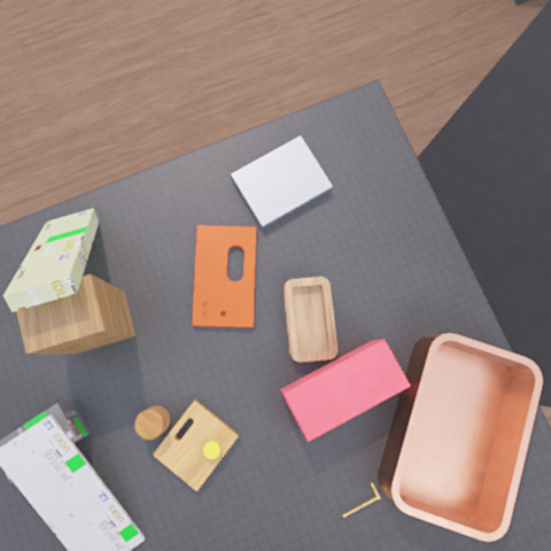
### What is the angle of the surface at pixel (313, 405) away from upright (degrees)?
90

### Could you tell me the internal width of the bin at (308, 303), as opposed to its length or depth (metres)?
0.034

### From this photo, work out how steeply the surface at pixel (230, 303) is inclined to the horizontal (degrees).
0

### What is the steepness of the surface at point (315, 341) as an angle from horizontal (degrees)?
0

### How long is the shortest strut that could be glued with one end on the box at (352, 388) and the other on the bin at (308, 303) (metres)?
0.005

